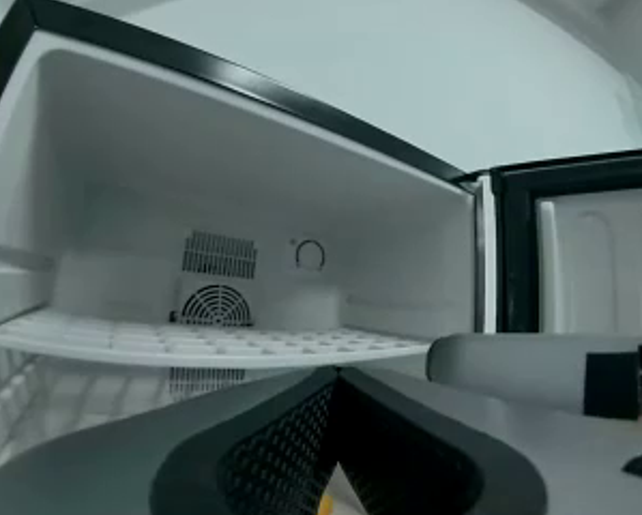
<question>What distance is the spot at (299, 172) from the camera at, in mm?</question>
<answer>About 272 millimetres</answer>
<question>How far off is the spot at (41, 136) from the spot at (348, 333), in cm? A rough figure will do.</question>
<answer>About 35 centimetres</answer>
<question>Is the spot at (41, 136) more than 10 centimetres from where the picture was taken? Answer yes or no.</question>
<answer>Yes</answer>
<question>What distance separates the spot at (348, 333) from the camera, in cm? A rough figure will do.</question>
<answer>About 39 centimetres</answer>
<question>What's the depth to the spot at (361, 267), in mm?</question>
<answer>About 435 millimetres</answer>
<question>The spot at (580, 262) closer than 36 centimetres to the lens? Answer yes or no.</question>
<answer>Yes</answer>
